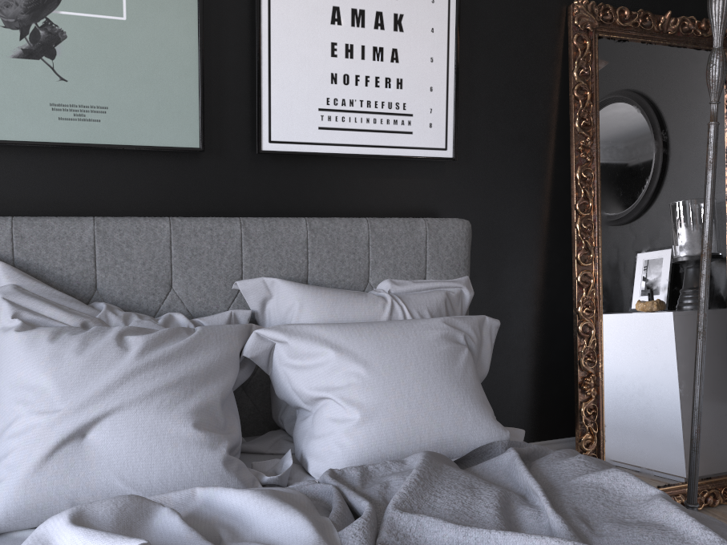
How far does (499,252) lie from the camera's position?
9.65 ft

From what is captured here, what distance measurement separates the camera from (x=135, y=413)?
1.71 m

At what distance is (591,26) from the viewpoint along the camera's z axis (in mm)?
2931

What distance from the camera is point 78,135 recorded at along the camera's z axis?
2259 mm

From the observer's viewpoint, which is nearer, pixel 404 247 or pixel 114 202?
pixel 114 202

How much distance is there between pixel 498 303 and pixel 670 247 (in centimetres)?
84

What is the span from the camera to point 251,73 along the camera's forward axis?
2.50m

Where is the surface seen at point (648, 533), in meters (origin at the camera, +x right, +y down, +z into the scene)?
(0.57, 0.52, 1.42)

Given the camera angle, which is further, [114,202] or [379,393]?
[114,202]

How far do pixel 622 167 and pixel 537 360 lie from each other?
35.2 inches

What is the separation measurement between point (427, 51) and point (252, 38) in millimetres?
658

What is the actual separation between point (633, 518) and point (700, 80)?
2.36 m

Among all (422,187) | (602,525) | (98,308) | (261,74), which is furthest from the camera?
(422,187)

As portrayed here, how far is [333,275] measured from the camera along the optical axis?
2488 mm

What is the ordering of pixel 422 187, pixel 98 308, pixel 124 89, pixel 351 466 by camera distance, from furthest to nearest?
pixel 422 187
pixel 124 89
pixel 98 308
pixel 351 466

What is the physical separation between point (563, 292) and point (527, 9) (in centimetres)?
119

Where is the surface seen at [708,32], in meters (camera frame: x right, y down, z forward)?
(1.54, -1.07, 3.19)

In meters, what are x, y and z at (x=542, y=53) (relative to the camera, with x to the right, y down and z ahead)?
(0.73, -0.90, 2.93)

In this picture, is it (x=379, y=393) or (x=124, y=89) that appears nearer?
(x=379, y=393)

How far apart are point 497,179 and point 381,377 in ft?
4.11

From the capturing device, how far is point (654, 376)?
310 cm

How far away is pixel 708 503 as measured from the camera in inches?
125

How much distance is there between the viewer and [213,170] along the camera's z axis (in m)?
2.48
